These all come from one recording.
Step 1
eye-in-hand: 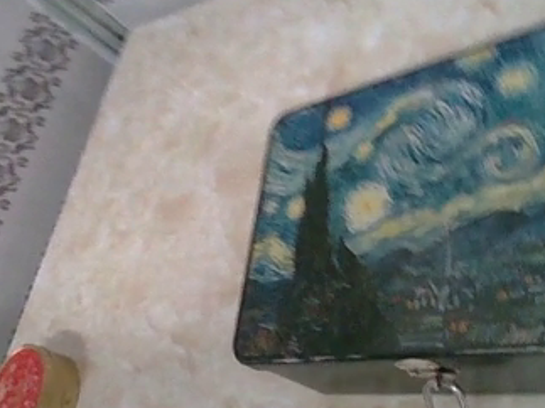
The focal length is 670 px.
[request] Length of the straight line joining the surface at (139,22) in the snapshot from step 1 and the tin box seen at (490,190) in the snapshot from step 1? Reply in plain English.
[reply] They're about 66.4 cm apart.
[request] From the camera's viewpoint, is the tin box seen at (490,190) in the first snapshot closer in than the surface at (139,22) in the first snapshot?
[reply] Yes
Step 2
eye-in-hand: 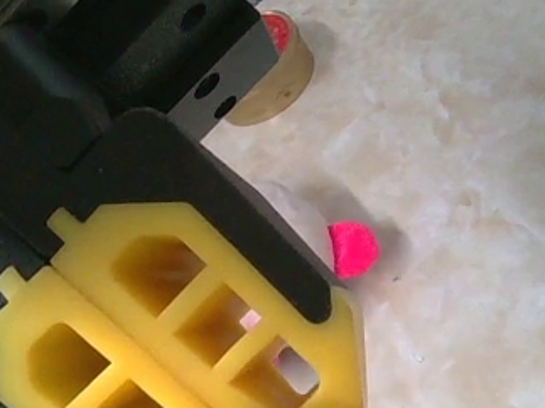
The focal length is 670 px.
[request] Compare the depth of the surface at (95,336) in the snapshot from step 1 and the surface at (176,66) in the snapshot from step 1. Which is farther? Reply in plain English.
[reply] The surface at (176,66) in the snapshot from step 1 lies farther out.
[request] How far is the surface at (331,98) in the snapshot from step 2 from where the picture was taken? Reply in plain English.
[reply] Roughly 55.0 cm.
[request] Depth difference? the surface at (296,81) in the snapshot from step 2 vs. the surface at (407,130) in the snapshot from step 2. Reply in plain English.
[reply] Estimated 8.1 cm.
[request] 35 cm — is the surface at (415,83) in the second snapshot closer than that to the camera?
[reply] No
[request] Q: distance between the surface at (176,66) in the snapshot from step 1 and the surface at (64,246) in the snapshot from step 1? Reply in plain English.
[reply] That's roughly 24.3 cm.
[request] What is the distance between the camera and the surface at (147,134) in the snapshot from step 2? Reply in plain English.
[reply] Roughly 8.9 cm.
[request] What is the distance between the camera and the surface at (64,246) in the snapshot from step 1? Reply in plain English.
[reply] Somewhere near 75.8 cm.
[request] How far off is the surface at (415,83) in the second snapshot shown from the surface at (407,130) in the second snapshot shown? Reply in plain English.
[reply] Looks like 4.6 cm.
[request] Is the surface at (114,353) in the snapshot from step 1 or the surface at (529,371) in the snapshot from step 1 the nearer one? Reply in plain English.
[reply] The surface at (529,371) in the snapshot from step 1 is closer.
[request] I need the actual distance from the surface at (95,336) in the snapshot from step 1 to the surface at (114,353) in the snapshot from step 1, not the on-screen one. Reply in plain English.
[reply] roughly 4.3 cm
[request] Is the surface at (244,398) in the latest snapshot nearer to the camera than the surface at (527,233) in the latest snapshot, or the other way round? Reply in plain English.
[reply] The surface at (244,398) in the latest snapshot is closer to the camera.
